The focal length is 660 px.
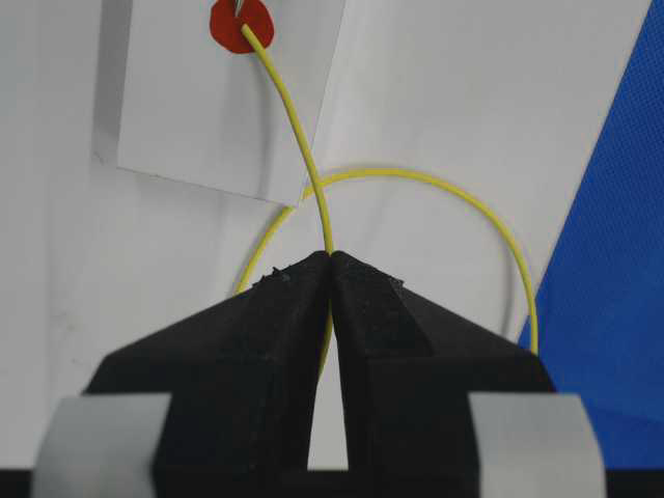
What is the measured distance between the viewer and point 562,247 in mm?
231

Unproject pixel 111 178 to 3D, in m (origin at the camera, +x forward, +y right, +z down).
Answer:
(0.211, -0.067, -0.021)

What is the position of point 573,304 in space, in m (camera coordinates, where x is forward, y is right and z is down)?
(0.241, 0.092, 0.022)

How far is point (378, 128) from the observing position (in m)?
0.204

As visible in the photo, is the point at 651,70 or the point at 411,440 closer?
the point at 411,440

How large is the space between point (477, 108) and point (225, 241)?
91 millimetres

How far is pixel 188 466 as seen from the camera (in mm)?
61

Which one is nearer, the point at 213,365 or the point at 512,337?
the point at 213,365

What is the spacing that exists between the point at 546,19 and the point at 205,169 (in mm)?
108

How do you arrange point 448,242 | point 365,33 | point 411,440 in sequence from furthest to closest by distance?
point 448,242 > point 365,33 > point 411,440

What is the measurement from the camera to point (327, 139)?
0.206 metres

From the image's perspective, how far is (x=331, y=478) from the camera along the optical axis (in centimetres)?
7.0

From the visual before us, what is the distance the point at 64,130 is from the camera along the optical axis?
204mm

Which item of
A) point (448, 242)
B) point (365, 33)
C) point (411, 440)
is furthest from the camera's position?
point (448, 242)

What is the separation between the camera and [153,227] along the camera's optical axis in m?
0.218

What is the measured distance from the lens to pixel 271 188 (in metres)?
0.195

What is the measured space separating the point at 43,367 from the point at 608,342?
0.689 ft

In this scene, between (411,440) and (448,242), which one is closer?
(411,440)

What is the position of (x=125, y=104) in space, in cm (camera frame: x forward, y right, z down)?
(18.4, -5.4, -3.9)

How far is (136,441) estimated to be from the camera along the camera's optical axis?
0.064 meters

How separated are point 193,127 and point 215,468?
0.139m

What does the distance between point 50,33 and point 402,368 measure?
0.165 m
